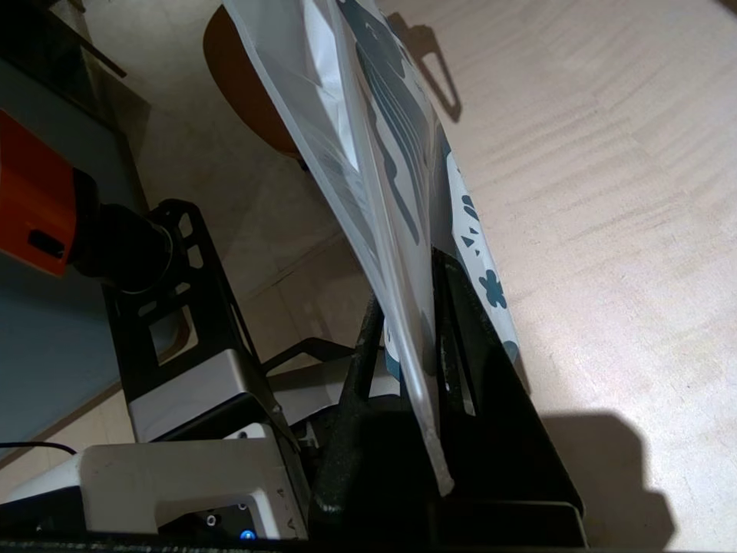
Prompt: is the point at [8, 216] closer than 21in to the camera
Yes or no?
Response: yes

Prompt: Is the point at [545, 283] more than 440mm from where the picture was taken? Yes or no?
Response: no

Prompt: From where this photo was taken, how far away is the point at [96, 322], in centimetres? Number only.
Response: 107.9

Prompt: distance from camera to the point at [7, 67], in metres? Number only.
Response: 1.351

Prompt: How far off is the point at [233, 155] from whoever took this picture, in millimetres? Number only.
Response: 1484

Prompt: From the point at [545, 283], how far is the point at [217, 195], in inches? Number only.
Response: 53.0

